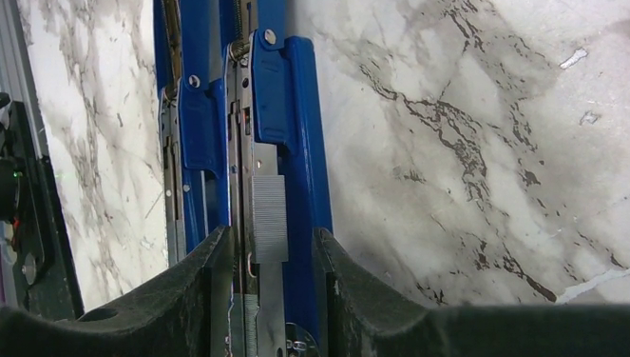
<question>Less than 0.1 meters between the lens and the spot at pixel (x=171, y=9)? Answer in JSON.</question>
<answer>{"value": false}</answer>
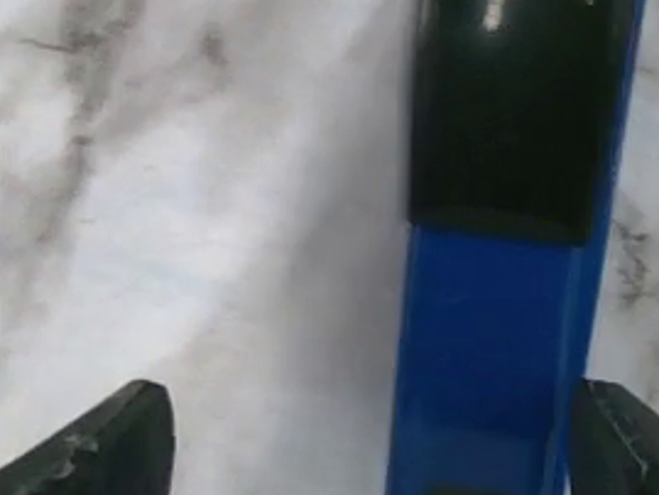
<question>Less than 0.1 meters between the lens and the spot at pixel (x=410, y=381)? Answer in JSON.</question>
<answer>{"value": false}</answer>
